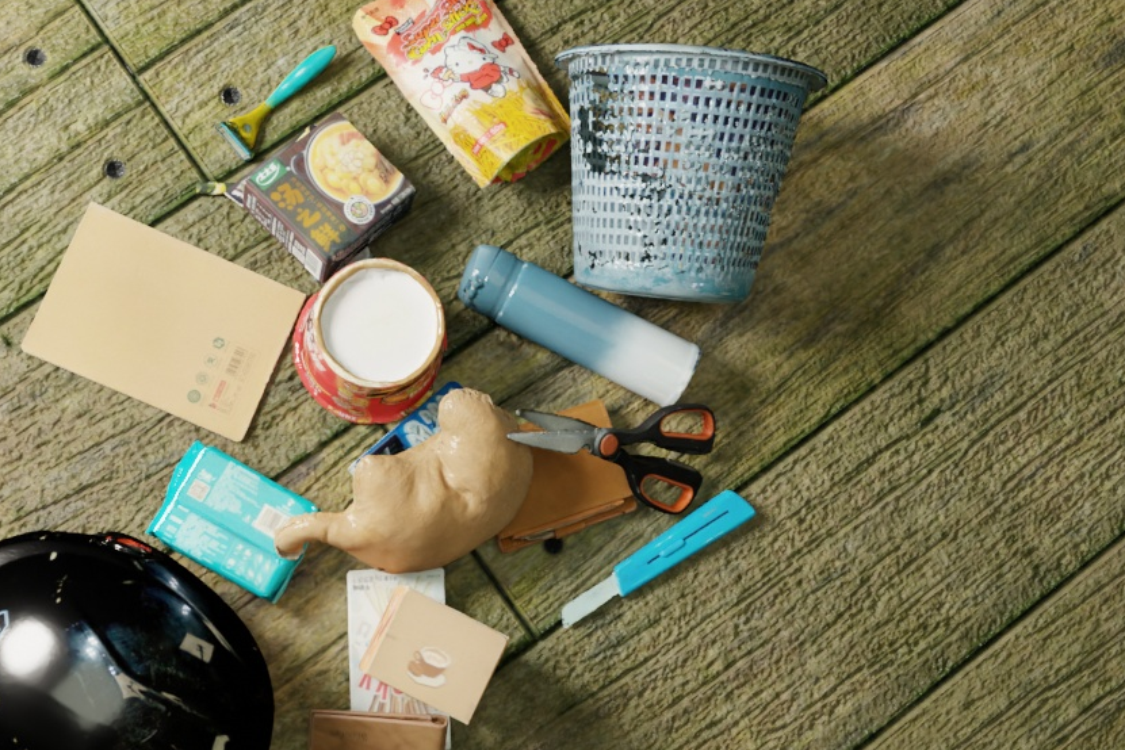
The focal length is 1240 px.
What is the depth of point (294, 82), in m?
1.11
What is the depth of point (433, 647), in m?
0.97
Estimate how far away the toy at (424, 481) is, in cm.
103.0
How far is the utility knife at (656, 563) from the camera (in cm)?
110.9
